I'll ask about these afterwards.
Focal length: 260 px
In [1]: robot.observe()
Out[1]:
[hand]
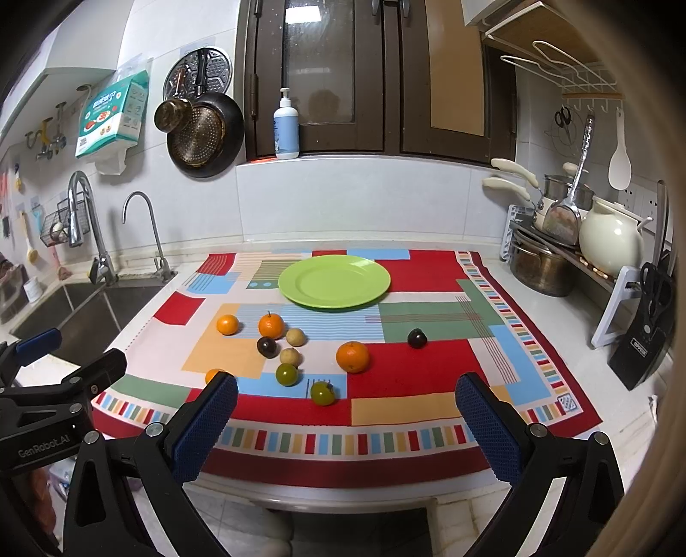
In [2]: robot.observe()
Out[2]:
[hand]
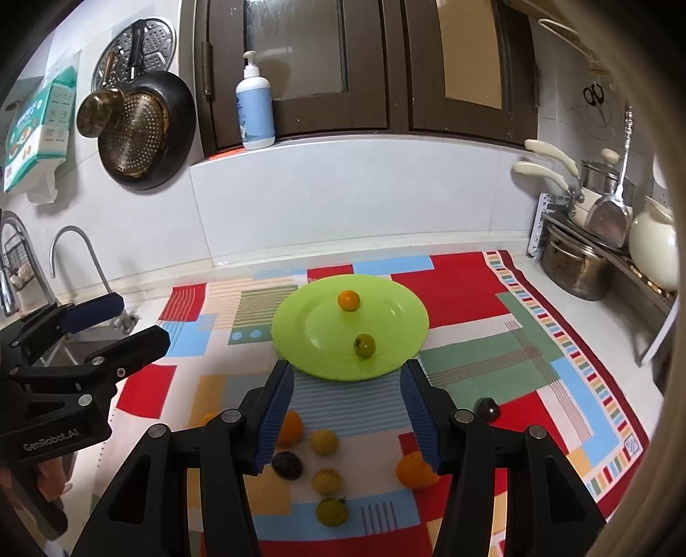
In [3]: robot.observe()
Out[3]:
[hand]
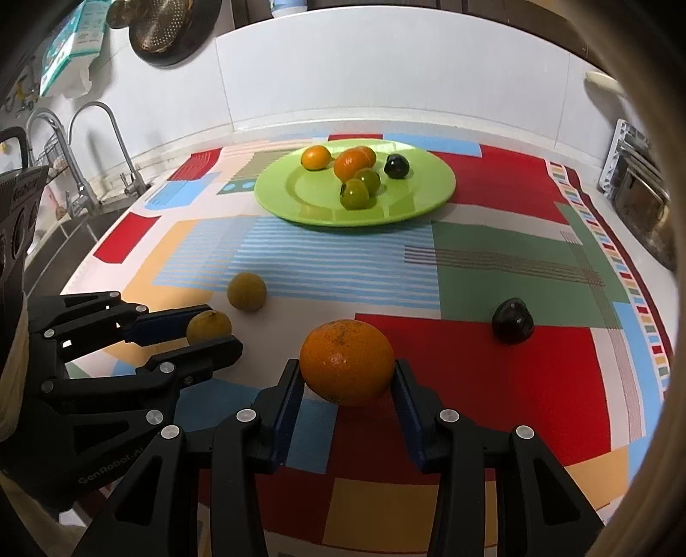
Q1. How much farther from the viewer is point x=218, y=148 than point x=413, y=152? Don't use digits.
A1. Ten centimetres.

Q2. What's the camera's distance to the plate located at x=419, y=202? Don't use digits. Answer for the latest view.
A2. Twenty-two centimetres.

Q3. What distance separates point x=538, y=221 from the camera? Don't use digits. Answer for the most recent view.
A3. Twenty-three centimetres.

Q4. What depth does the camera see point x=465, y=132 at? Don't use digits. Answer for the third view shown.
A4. Thirty-three centimetres.

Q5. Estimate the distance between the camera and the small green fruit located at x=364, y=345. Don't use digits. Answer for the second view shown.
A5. Thirty-one centimetres.

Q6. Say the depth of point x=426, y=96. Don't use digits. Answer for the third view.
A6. Thirty-one centimetres.

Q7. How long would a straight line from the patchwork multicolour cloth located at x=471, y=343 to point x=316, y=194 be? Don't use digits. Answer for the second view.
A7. Thirty-four centimetres.

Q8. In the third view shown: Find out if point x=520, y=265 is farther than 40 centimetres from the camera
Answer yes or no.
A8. No.

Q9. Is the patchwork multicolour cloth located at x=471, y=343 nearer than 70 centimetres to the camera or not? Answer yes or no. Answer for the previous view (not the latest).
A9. Yes.

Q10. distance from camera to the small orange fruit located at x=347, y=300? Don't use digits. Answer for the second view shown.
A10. Thirty-eight centimetres.

